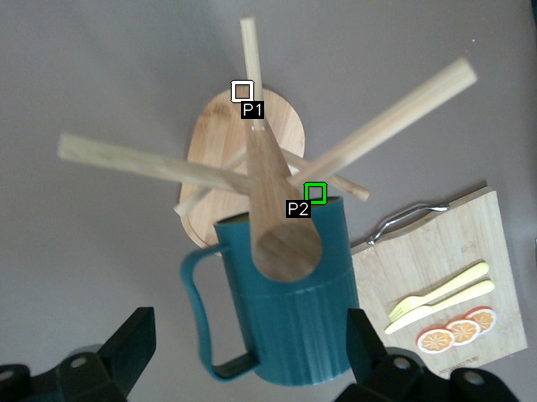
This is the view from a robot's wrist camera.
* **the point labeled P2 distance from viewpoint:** 0.420 metres
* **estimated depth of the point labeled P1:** 0.352 metres
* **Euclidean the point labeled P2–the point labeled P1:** 0.156 metres
